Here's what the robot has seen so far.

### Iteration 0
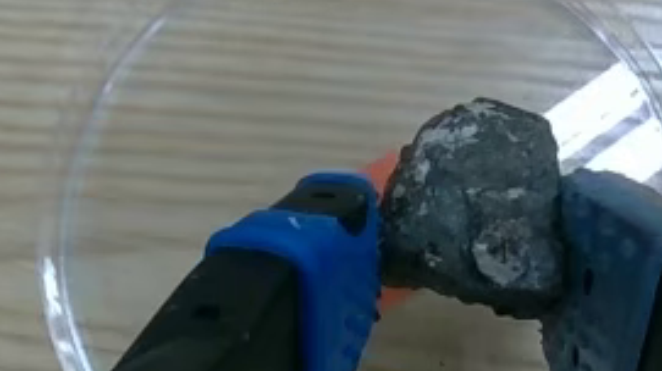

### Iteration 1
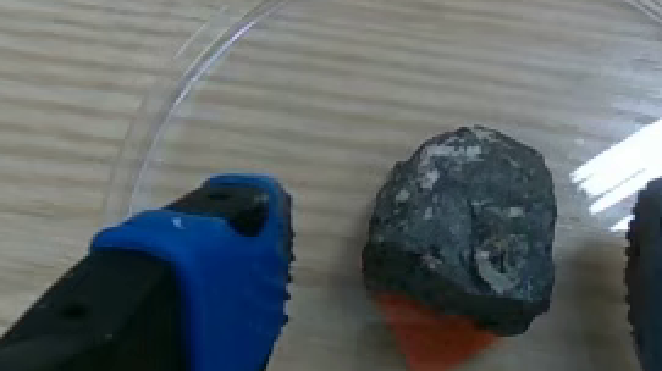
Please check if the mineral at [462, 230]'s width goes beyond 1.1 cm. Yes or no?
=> yes
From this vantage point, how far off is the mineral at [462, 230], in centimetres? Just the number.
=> 11.2
